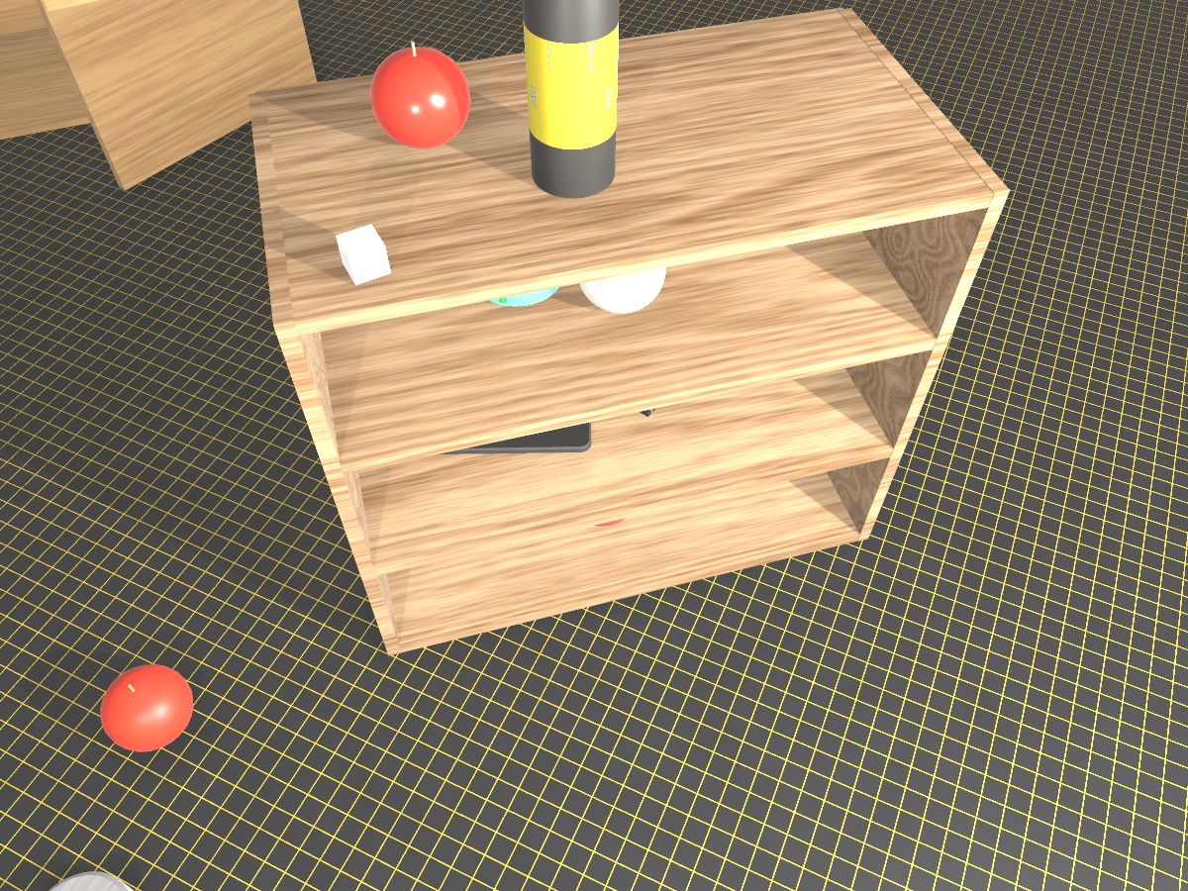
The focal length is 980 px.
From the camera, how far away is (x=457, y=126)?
0.70 metres

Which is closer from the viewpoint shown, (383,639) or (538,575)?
(383,639)

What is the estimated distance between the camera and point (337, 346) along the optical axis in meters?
0.80

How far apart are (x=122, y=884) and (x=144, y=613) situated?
0.28 metres

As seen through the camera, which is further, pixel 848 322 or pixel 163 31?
pixel 163 31

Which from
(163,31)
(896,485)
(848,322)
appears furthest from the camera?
(163,31)

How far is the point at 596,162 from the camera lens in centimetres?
67.1

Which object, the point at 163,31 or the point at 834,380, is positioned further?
the point at 163,31

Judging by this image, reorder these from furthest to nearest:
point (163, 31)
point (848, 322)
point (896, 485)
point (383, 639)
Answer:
point (163, 31) → point (896, 485) → point (383, 639) → point (848, 322)

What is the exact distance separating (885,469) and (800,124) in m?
0.36

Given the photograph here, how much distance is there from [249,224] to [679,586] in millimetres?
809

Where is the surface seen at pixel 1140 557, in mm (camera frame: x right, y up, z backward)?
(576, -118, -1034)

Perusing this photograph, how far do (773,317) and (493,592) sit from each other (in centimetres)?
39.6

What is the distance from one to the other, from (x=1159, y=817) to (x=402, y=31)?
1.57 metres

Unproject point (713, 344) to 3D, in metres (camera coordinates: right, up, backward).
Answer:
(0.098, 0.083, -0.803)

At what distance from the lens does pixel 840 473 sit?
41.44 inches

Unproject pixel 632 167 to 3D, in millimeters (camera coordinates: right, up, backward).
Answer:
(28, 201, -710)

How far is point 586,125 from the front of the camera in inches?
25.35

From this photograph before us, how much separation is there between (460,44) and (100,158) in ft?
1.98

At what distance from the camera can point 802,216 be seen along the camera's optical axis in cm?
67.7

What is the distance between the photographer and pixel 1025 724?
3.016ft

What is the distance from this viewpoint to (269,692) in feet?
3.07

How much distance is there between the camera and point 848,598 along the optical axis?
100.2 centimetres
